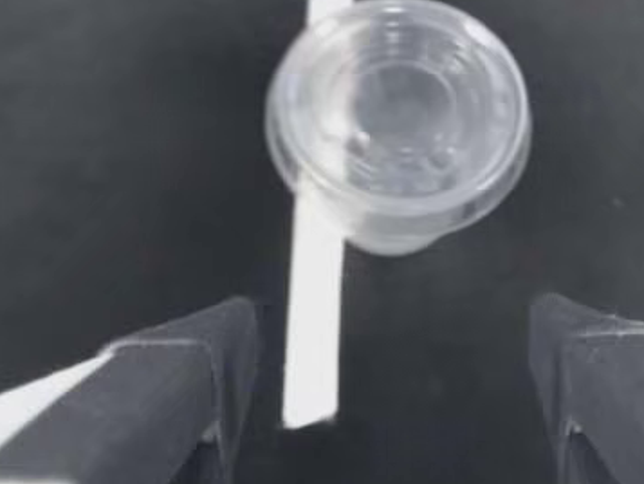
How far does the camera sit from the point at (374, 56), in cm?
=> 19.5 cm.
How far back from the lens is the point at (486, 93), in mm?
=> 192 mm.
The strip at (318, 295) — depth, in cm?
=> 21.1 cm.
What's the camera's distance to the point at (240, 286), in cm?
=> 21.1 cm.
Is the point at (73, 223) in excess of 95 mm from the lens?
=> Yes.
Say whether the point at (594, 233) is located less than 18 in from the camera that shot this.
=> Yes.
